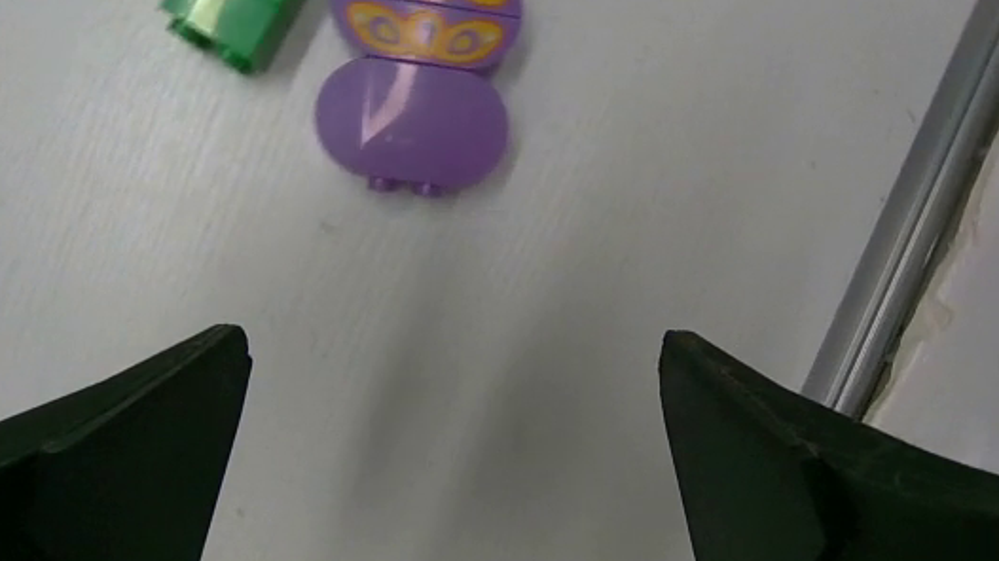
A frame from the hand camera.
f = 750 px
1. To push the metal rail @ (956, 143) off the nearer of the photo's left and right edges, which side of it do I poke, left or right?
Left.
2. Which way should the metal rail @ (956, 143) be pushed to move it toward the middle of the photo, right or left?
Left.
